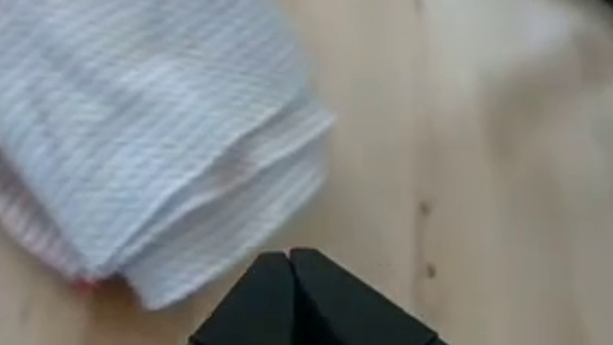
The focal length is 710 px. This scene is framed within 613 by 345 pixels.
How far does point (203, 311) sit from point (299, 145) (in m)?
0.053

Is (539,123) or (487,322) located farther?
(539,123)

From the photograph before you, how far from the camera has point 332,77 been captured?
277mm

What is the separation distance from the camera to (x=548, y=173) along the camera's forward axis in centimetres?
34.2

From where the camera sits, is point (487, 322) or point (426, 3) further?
point (426, 3)

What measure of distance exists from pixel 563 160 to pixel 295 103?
0.211 m

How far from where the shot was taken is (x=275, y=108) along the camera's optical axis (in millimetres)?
178

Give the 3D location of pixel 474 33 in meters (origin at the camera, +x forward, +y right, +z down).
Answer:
(0.362, 0.082, -0.069)

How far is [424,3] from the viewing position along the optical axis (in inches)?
13.67

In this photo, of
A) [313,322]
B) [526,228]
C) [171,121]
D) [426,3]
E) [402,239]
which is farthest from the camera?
[426,3]

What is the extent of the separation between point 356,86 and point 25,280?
159 mm

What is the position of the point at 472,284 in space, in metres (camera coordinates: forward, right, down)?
(0.271, 0.060, 0.041)

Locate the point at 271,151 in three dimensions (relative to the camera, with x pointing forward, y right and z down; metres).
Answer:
(0.177, -0.009, -0.005)

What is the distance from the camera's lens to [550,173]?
34.4 centimetres

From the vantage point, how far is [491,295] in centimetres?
27.4

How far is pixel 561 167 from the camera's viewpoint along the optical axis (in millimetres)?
351

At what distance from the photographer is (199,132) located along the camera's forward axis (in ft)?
0.526

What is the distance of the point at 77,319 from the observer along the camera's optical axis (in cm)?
16.9

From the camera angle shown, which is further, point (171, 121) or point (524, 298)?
point (524, 298)

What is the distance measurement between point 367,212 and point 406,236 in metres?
0.019

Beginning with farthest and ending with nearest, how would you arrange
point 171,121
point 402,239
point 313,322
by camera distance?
point 402,239
point 171,121
point 313,322

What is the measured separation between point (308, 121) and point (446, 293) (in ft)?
0.334

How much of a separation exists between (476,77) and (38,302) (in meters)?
0.241
